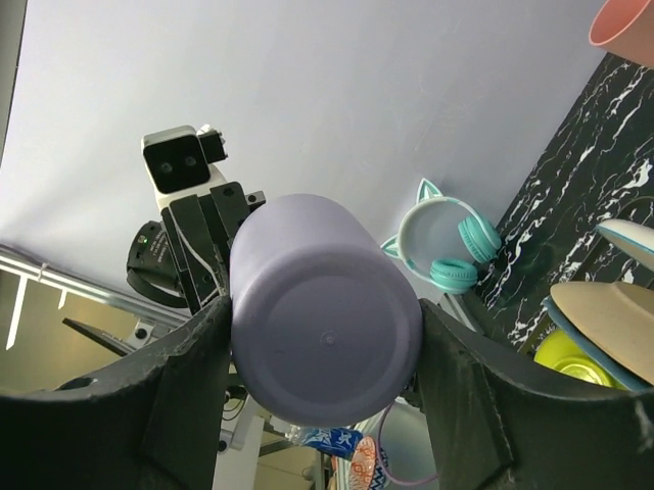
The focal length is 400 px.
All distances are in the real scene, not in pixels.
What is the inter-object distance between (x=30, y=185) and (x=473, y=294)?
887 mm

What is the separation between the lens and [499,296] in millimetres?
693

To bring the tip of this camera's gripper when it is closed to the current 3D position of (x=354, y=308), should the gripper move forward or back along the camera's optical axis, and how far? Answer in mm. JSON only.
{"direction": "back", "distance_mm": 30}

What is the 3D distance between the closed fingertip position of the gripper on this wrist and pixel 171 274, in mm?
245

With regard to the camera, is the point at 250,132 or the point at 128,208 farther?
the point at 128,208

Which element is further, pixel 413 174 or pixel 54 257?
pixel 54 257

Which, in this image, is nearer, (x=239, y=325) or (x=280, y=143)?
(x=239, y=325)

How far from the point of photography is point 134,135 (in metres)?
0.736

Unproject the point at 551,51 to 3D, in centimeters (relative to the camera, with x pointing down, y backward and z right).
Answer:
(-34.3, -68.5, 38.2)

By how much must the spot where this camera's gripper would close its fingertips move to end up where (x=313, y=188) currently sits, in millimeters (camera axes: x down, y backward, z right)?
(-138, -628, -33)

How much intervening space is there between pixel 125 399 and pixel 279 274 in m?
0.055

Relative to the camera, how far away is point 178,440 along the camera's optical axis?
0.088 metres

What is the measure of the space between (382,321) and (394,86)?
67.0cm

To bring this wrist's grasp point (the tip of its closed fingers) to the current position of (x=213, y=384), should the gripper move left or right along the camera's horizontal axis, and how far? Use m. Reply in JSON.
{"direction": "left", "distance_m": 0.031}

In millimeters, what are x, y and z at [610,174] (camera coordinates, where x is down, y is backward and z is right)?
(-107, -560, 395)

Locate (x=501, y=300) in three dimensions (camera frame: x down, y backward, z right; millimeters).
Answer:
(88, -685, 292)

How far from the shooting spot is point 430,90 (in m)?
0.710

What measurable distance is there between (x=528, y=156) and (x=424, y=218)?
22.6cm

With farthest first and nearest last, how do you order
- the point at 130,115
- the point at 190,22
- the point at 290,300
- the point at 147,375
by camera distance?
the point at 130,115, the point at 190,22, the point at 290,300, the point at 147,375

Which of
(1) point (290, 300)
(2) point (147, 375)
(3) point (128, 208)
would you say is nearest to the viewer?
(2) point (147, 375)

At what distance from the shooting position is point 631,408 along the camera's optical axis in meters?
0.043

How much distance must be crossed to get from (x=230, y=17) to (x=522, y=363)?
0.742 meters

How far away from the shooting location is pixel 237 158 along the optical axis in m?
0.755

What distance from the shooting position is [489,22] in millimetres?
669

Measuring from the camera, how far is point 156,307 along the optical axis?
85.7 centimetres

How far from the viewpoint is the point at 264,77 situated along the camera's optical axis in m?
0.700

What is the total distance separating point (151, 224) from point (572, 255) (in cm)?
55.2
